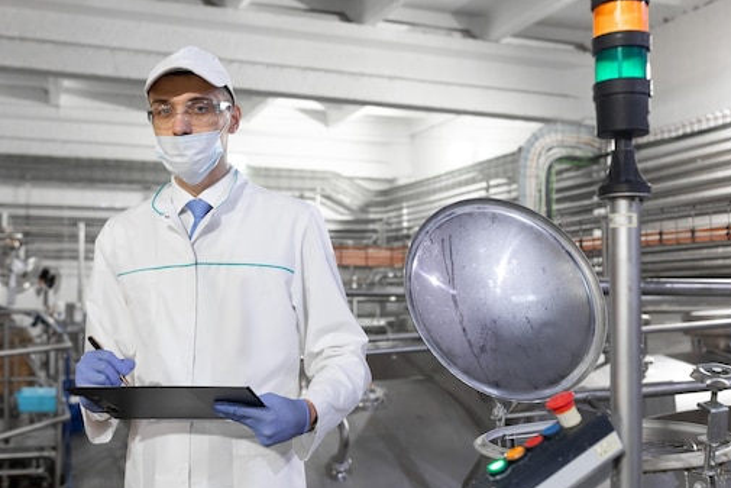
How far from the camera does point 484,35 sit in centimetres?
497

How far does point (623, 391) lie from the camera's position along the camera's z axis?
80 cm

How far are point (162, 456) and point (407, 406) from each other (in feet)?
5.26

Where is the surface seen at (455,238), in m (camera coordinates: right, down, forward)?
(0.10, -0.01, 0.91)

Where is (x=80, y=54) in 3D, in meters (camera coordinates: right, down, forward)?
(-1.47, -0.98, 4.17)

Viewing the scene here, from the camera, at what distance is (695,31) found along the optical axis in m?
4.54

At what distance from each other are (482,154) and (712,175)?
3.02 m

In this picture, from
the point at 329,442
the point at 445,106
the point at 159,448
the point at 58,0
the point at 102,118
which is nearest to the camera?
the point at 159,448

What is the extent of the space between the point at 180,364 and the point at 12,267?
617 cm

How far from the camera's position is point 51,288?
6769 millimetres

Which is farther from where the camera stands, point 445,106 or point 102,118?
point 102,118

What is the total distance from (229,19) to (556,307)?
3.87 m

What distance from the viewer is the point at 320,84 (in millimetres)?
4636

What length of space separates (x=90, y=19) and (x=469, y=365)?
3.81 metres

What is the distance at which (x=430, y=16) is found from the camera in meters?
4.92

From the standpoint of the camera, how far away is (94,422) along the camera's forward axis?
1.13m

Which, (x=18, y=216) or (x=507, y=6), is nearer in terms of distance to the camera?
(x=507, y=6)

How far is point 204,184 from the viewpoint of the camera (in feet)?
3.90

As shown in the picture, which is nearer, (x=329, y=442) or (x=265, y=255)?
(x=265, y=255)

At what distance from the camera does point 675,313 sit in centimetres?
436

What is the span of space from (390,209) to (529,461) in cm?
700

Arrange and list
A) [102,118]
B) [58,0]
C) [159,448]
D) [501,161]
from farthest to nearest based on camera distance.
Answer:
1. [102,118]
2. [501,161]
3. [58,0]
4. [159,448]

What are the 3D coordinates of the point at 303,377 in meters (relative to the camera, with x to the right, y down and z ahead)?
(-0.20, 0.42, 2.56)
